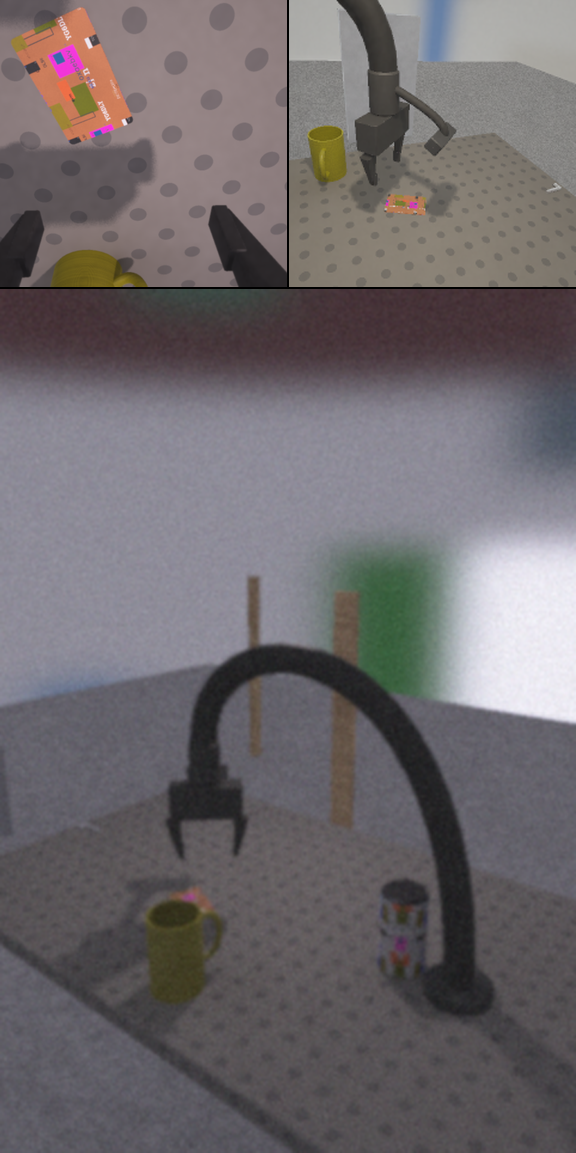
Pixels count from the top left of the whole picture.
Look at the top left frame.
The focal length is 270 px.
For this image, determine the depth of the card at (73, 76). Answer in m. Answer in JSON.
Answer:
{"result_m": 0.189}
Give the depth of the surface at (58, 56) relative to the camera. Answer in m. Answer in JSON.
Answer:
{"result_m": 0.182}
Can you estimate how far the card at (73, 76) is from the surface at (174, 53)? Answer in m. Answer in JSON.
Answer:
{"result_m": 0.071}
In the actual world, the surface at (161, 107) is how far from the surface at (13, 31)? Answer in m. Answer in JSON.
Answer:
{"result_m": 0.112}
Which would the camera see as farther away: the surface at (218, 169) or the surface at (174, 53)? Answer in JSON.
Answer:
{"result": "surface at (218, 169)"}
